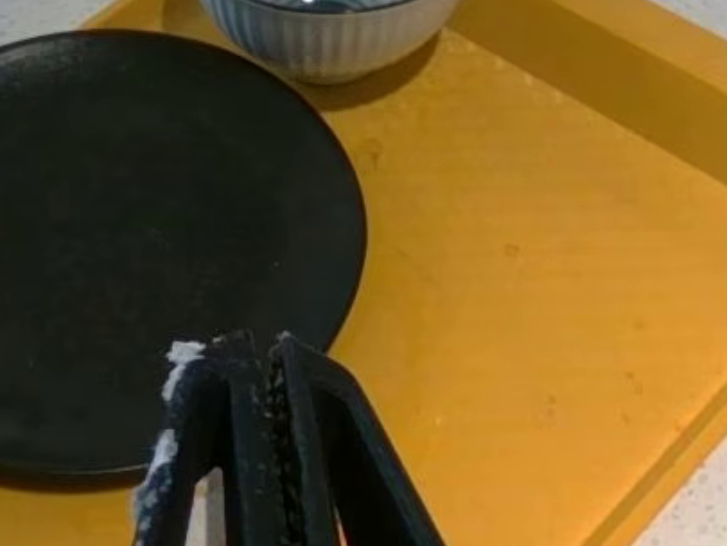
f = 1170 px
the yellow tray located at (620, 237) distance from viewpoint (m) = 0.465
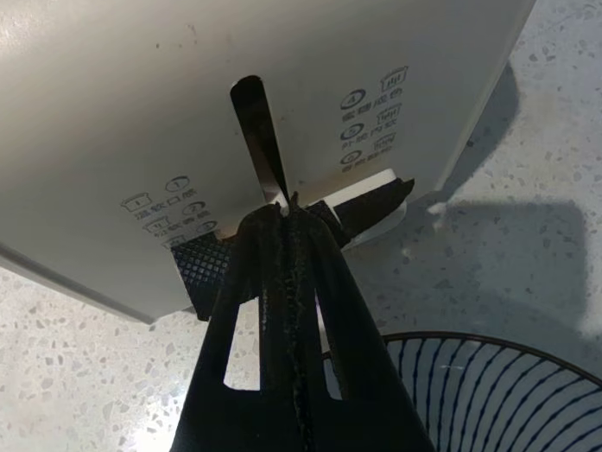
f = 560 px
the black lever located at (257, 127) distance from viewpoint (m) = 0.099
